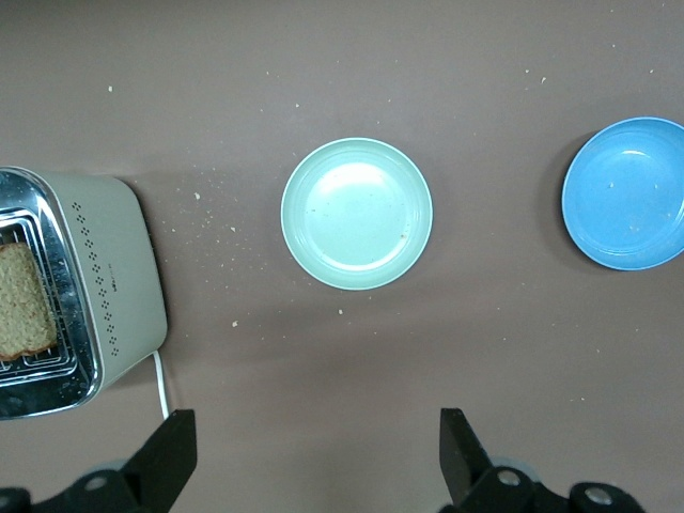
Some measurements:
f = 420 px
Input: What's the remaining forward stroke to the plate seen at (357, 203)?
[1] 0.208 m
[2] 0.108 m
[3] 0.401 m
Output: [3]
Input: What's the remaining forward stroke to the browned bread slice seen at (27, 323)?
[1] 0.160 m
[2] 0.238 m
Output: [2]
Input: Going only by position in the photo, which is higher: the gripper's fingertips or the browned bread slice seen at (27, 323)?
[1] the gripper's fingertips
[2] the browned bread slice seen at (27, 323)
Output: [2]
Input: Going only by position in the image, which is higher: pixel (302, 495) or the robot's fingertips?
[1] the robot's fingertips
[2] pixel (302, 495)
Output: [1]
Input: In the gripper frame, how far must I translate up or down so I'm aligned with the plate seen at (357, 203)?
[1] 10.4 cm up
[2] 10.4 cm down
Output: [1]
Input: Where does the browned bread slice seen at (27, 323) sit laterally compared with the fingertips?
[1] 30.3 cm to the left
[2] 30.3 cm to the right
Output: [1]
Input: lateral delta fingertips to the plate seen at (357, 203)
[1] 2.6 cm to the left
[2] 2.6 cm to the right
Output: [2]
